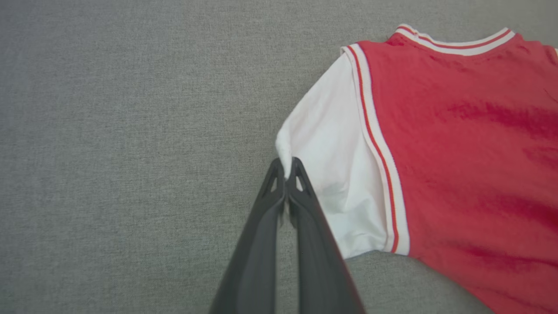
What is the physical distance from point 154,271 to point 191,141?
0.09 metres

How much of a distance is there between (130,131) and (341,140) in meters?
0.17

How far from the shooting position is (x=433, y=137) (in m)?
0.18

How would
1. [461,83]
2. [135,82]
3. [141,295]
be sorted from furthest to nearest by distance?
[461,83], [135,82], [141,295]

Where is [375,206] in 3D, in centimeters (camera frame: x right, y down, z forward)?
(7.3, 4.3, 15.7)

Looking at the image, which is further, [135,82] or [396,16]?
[396,16]

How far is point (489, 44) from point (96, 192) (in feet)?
1.31

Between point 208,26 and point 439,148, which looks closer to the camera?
point 439,148

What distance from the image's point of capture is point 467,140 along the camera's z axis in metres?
0.18

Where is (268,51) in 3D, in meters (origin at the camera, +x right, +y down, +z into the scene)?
(-0.009, -0.090, 0.194)

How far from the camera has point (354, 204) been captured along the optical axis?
0.16 meters

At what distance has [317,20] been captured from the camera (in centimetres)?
21.2

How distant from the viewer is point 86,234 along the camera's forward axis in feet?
0.47

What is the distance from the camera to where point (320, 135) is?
160 mm

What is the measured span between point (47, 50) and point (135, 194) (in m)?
0.17

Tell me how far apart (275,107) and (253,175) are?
2.34 inches

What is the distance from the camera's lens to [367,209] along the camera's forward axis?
0.512 feet

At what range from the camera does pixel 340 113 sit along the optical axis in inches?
6.73

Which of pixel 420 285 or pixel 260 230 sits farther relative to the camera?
pixel 420 285

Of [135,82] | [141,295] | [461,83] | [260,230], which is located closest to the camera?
[260,230]

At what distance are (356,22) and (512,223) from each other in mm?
228

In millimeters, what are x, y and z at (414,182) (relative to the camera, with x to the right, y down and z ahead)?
(109, 27, 168)

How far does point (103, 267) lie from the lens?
138 millimetres
